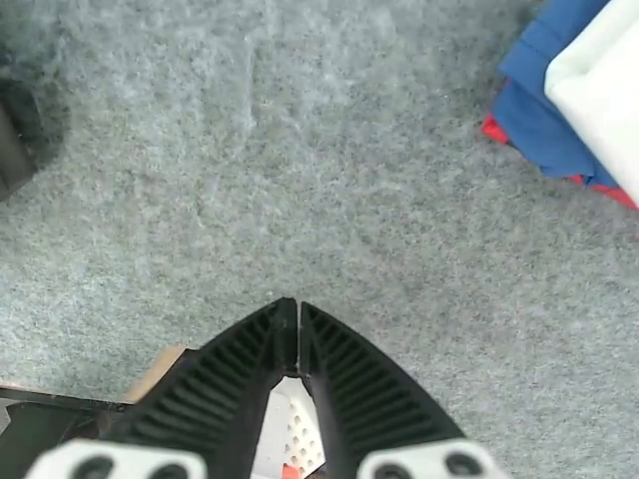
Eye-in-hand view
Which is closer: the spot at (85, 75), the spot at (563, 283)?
the spot at (85, 75)
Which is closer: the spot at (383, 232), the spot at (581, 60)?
the spot at (581, 60)
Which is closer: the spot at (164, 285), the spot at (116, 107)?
the spot at (116, 107)
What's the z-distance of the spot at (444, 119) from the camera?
0.185m
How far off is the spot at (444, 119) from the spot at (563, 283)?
0.104m
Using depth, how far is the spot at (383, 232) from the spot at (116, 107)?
0.127m
